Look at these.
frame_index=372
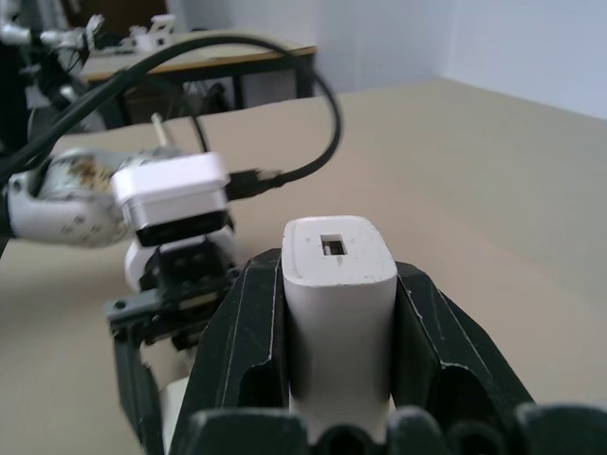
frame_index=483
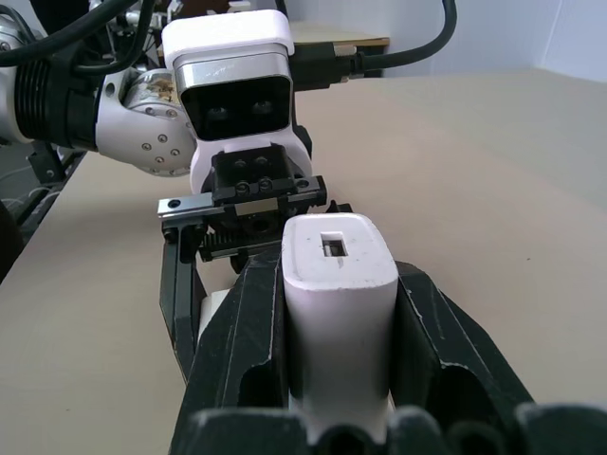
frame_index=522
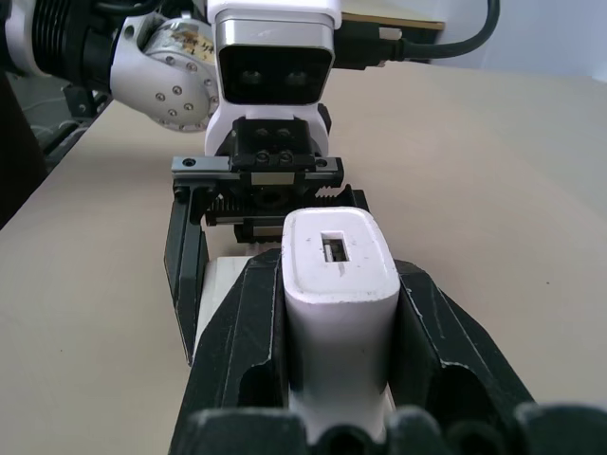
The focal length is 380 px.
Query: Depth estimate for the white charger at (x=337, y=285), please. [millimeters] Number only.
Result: 71
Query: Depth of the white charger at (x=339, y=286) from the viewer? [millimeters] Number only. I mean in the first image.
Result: 68
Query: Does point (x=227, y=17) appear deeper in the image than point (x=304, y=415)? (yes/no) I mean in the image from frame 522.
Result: Yes.
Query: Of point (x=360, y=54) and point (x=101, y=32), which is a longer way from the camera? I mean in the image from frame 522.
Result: point (x=101, y=32)
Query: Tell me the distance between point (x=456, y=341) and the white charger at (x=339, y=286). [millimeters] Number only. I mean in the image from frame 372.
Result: 21
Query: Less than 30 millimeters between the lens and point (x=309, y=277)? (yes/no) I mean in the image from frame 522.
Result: No.
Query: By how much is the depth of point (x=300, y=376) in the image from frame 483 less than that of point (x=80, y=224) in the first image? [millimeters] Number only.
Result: 157
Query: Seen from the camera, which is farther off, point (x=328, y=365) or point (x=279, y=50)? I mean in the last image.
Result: point (x=279, y=50)
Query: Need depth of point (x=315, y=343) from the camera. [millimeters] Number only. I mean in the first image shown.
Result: 72
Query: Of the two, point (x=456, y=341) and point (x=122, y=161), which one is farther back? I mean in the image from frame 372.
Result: point (x=122, y=161)
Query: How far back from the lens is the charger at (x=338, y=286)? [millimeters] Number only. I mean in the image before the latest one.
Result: 68
